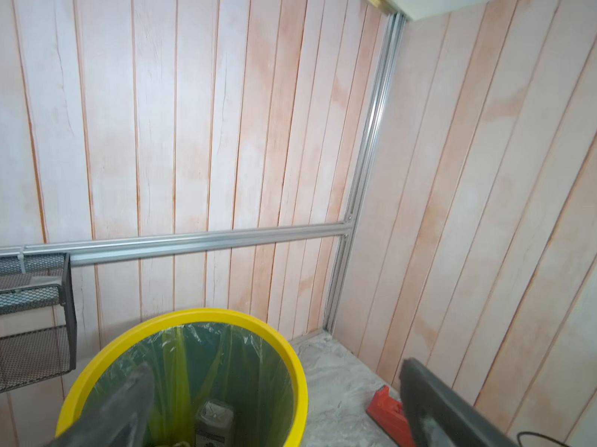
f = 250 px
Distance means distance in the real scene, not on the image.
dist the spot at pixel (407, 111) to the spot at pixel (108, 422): 83.1cm
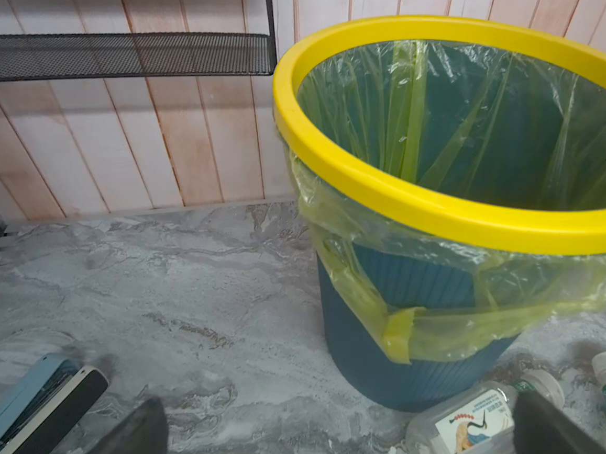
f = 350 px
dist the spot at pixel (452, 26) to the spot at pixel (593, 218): 25.2cm
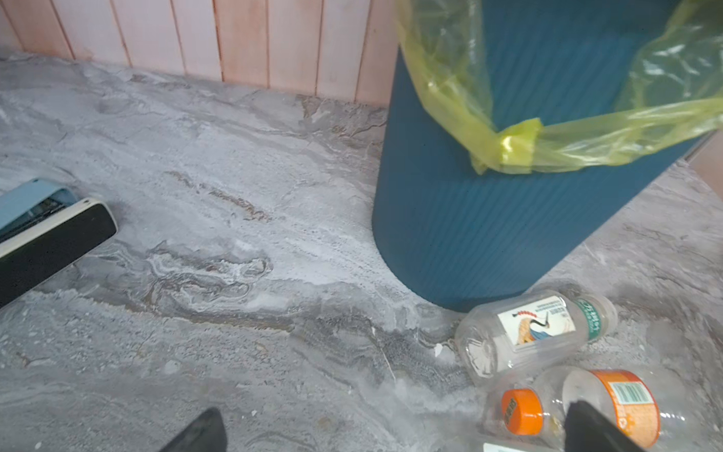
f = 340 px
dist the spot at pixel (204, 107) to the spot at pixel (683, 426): 62.5cm
